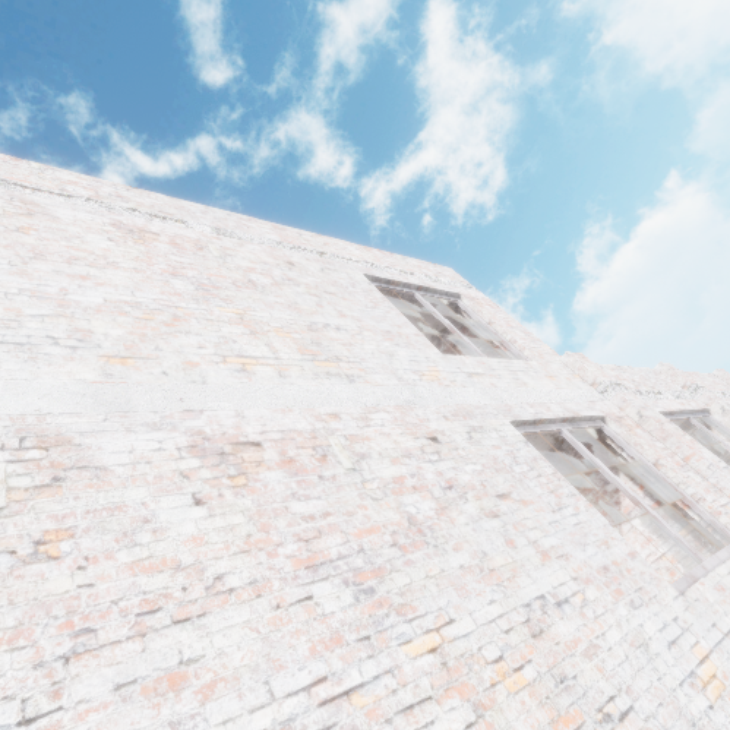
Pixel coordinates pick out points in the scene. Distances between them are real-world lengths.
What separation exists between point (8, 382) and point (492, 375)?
218 inches

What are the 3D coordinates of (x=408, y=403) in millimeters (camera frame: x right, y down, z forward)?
(447, 398, 4949)

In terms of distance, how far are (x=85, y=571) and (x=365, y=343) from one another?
12.9 feet

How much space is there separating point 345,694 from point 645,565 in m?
3.44

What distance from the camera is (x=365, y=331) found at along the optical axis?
594 cm

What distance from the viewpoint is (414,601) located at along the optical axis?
2946 millimetres

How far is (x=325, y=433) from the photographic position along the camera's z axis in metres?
3.89

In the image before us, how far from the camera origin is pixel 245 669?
7.15 ft

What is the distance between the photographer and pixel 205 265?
543cm

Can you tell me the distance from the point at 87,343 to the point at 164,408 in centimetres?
86

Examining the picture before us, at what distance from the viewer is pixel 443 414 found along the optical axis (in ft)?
16.7

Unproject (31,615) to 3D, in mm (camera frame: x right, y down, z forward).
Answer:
(-1447, 1083, 1941)

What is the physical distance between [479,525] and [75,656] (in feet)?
9.44

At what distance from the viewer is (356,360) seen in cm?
519

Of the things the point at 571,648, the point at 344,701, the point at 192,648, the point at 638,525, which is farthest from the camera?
the point at 638,525

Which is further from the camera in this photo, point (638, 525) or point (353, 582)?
point (638, 525)

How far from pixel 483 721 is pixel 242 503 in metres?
1.77

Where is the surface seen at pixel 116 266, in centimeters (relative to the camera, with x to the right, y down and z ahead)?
(-249, -98, 451)

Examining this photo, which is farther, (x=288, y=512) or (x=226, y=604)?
(x=288, y=512)

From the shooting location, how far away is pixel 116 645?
2.00 meters

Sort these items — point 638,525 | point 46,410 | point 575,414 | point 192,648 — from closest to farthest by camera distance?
point 192,648
point 46,410
point 575,414
point 638,525

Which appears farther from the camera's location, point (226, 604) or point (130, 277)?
point (130, 277)

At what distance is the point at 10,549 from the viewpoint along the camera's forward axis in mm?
2101
